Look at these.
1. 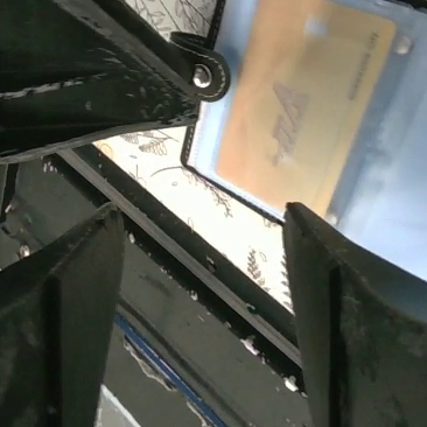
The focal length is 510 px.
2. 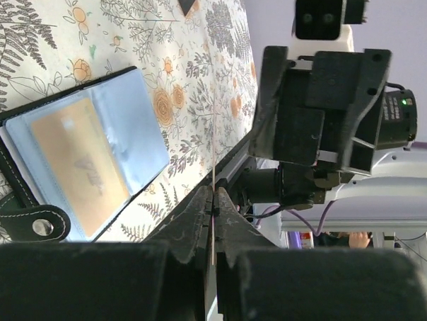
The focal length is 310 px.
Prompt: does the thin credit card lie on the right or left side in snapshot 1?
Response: right

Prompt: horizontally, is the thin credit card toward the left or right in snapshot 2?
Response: left

